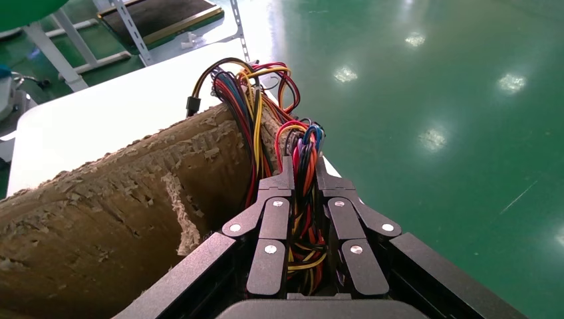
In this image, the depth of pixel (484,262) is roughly 1.01 metres.
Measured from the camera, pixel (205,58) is 0.83 metres away.
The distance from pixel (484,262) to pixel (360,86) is 1.08 metres.
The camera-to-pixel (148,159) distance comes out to 0.23 metres.
